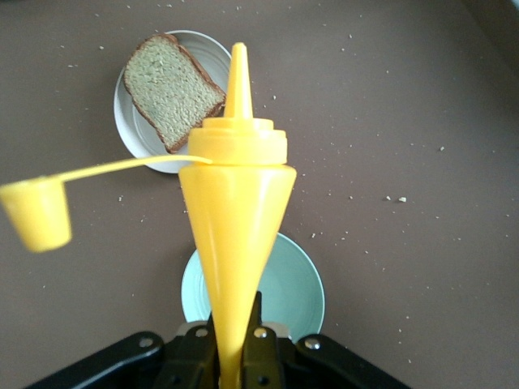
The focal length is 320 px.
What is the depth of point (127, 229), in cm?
48.6
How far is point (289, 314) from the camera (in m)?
0.426
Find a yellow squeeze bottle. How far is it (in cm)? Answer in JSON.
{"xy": [237, 194], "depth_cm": 10.6}
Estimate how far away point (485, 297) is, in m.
0.379
